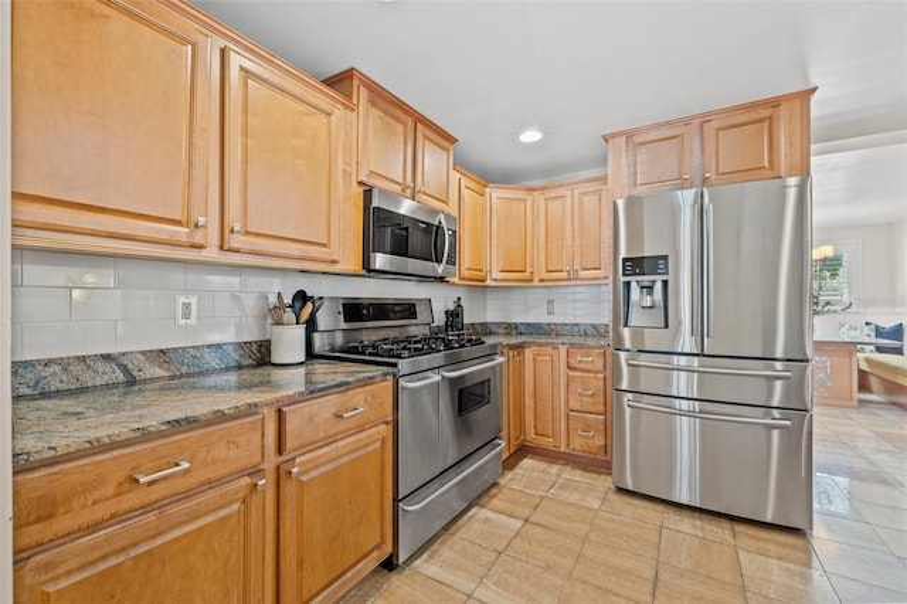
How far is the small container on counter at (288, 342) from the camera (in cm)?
184.8
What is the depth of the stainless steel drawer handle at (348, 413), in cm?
155.0
